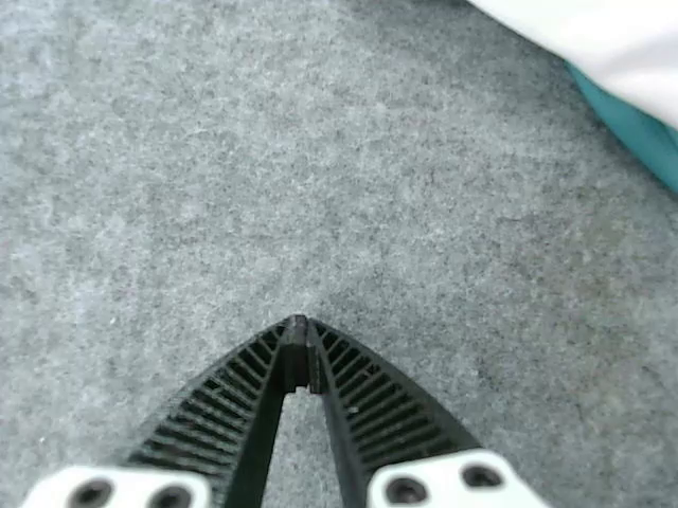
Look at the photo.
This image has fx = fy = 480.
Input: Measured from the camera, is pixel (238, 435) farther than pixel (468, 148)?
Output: No.
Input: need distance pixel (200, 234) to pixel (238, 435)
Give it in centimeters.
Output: 7.1 cm.
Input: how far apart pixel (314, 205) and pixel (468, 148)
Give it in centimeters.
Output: 4.7 cm.
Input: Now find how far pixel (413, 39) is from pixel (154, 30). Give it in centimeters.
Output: 8.1 cm.
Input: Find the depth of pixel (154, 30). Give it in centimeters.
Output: 15.2 cm.
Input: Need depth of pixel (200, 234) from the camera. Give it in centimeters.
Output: 14.3 cm.
